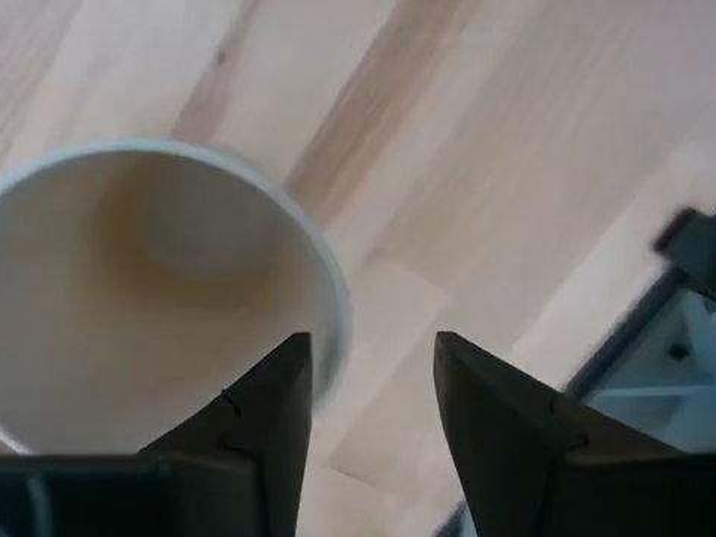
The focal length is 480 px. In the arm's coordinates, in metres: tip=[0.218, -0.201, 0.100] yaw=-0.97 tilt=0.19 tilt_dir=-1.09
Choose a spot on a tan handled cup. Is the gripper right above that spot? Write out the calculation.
Tan handled cup: at (140, 266)
Going straight down, the gripper lands at: (310, 232)
Error right in the picture ~ -0.069 m
Error up in the picture ~ -0.010 m
Picture right, in the arm's axes = (cos(yaw), sin(yaw)) = (cos(-0.97), sin(-0.97)) = (0.565, -0.825)
Picture up, in the arm's axes = (-sin(yaw), cos(yaw)) = (0.825, 0.565)
Move = error right * picture right + error up * picture up = -0.069 * (0.565, -0.825) + (-0.010) * (0.825, 0.565) = (-0.047, 0.051) m
Target = tip + move = (0.218, -0.201) + (-0.047, 0.051) = (0.171, -0.150) m
Distance to move = sqrt((-0.047)**2 + 0.051**2) = 0.069 m
Lined up (within 0.02 m)? 0.069 >= 0.02, so no
